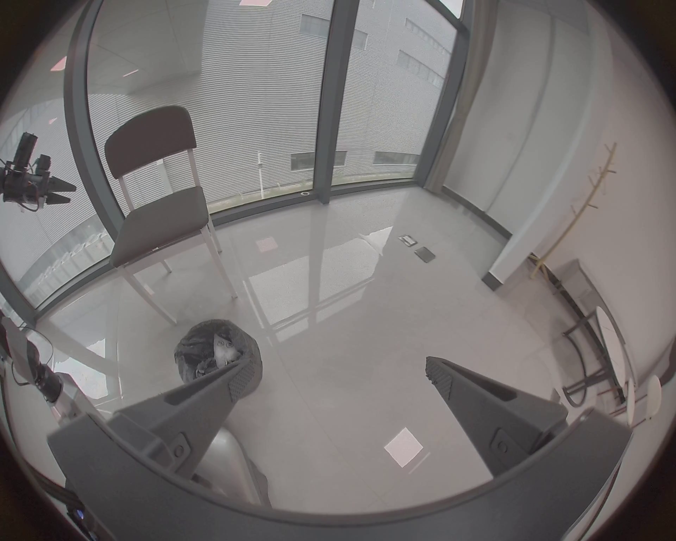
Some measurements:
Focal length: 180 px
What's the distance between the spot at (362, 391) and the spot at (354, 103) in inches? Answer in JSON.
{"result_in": 70.2}
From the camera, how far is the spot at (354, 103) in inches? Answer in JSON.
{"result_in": 42.1}
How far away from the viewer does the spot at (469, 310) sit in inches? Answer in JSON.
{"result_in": 37.1}
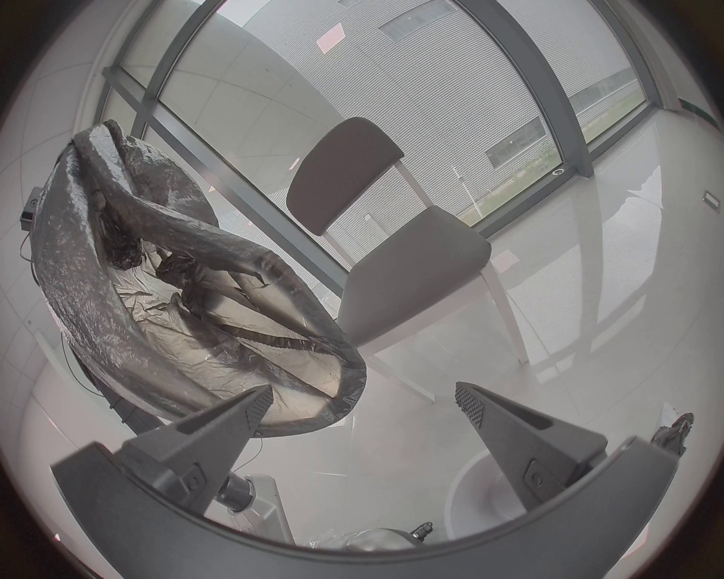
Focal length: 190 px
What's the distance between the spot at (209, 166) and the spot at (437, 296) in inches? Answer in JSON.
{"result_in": 44.5}
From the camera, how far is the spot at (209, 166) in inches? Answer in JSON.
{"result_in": 27.6}
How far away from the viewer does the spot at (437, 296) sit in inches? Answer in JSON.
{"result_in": 12.3}
